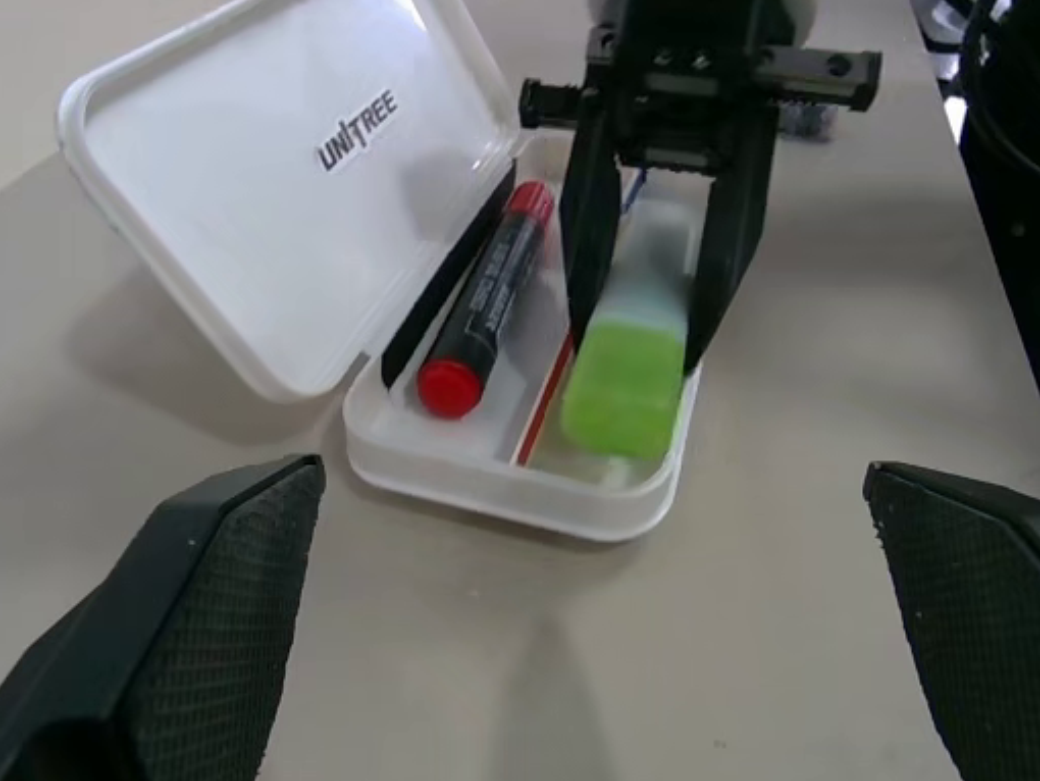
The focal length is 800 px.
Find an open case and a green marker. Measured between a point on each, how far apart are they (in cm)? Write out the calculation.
Open case: pixel (502, 480), depth ≈ 19.6 cm
Green marker: pixel (622, 359), depth ≈ 20.3 cm
Offset in the image plane ≈ 4.3 cm
Depth offset = 20.3 - 19.6 = 0.7 cm
Straight-line distance = sqrt(offset in the image plane^2 + depth offset^2) = sqrt(4.3^2 + 0.7^2) = 4.4 cm
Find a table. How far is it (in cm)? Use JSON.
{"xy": [606, 718], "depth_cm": 17.3}
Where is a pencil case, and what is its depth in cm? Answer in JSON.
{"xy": [300, 166], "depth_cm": 20.9}
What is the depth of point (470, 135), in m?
0.281
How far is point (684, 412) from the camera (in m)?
0.218
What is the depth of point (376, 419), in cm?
22.0
